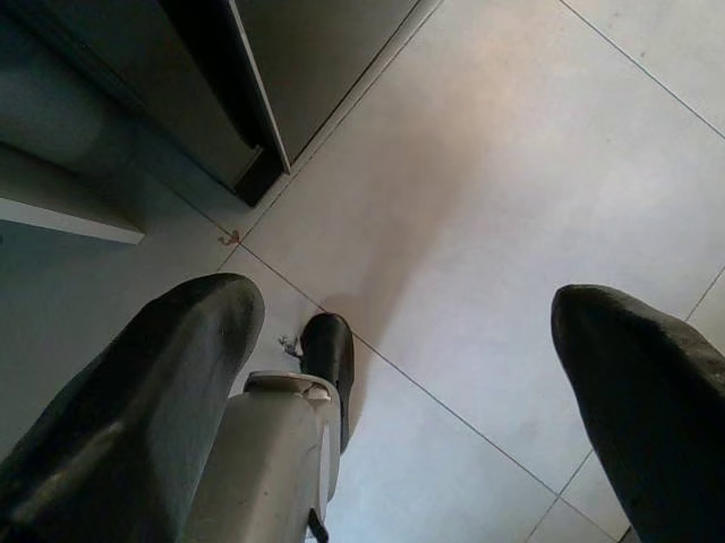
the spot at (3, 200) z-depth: 37.2 cm
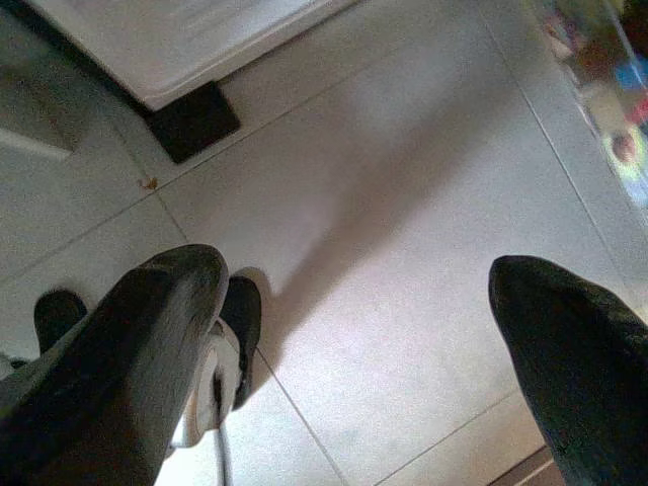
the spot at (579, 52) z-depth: 68.1 cm
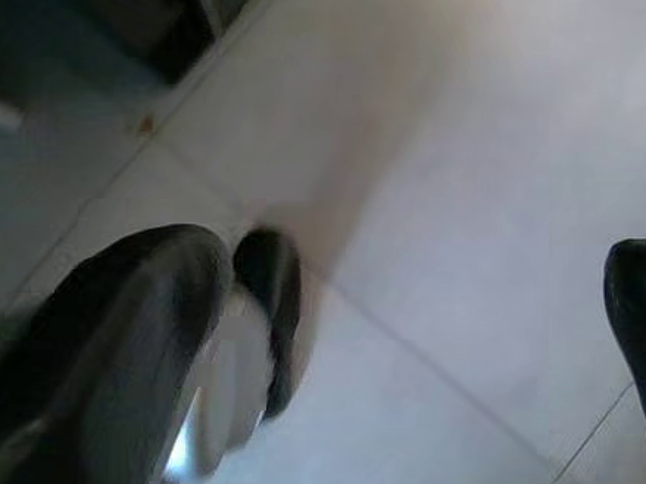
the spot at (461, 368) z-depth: 64.9 cm
